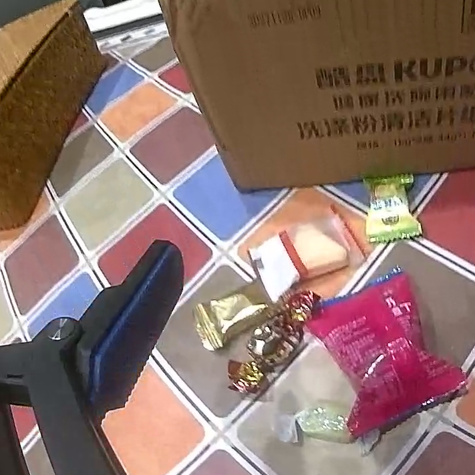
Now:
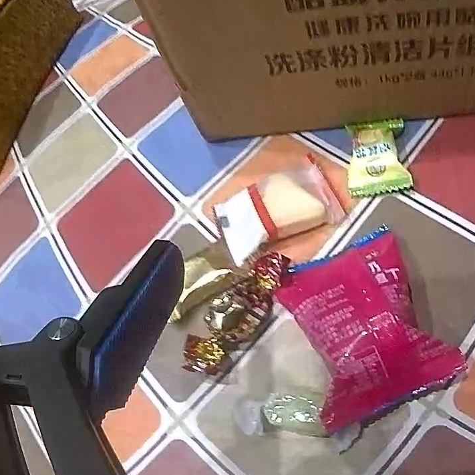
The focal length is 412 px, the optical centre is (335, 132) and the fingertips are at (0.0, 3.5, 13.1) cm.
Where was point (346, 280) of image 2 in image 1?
[368, 313]
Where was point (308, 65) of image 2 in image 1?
[334, 131]
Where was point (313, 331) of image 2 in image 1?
[341, 354]
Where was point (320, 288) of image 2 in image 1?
[346, 319]
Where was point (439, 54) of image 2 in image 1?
[445, 121]
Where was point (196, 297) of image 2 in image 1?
[236, 328]
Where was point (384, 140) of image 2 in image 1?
[397, 194]
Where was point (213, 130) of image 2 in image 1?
[245, 182]
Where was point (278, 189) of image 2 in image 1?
[307, 236]
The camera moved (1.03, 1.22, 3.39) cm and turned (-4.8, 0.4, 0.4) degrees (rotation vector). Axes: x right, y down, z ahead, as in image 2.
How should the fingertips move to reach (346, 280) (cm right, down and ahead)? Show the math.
In image 1: (368, 313)
Lens distortion: too large to triangulate
Depth by eye ≈ 15.2 cm
Right of the camera ≈ 0.5 cm
Down from the camera ≈ 5.8 cm
Offset = (right, down, depth) - fingertips = (0.5, 5.8, 15.2) - (0.0, 3.5, 13.1) = (0.5, 2.3, 2.1) cm
Would the fingertips close on that exact spot? no
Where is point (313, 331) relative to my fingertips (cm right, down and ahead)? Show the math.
In image 1: (341, 354)
Lens distortion: too large to triangulate
Depth by eye ≈ 13.9 cm
Right of the camera ≈ -0.8 cm
Down from the camera ≈ 7.4 cm
Offset = (right, down, depth) - fingertips = (-0.8, 7.4, 13.9) - (0.0, 3.5, 13.1) = (-0.8, 3.9, 0.8) cm
Would the fingertips close on that exact spot? no
